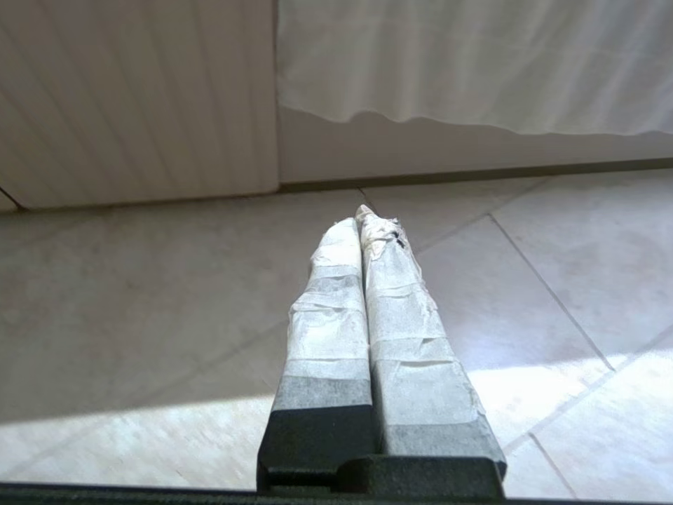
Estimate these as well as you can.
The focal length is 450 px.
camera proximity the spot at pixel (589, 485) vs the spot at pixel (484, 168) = spot at pixel (589, 485)
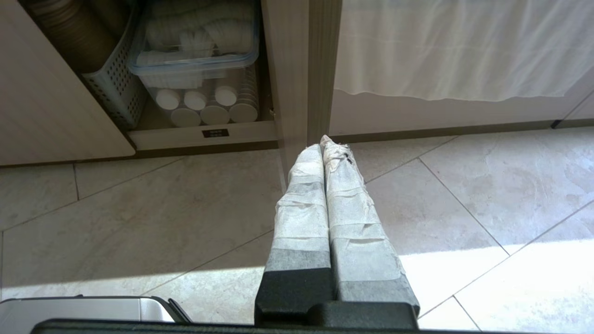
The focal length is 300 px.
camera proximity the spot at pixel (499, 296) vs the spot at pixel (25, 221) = spot at pixel (499, 296)
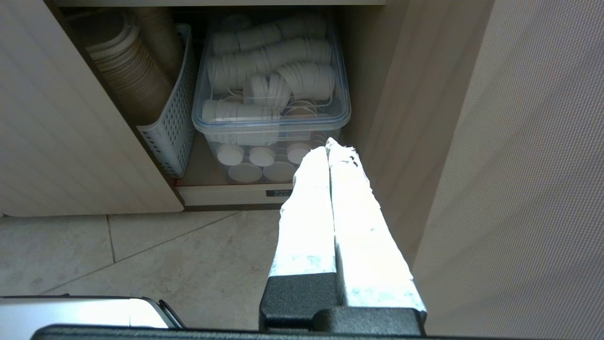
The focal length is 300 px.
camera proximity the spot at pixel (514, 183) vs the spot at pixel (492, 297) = spot at pixel (514, 183)
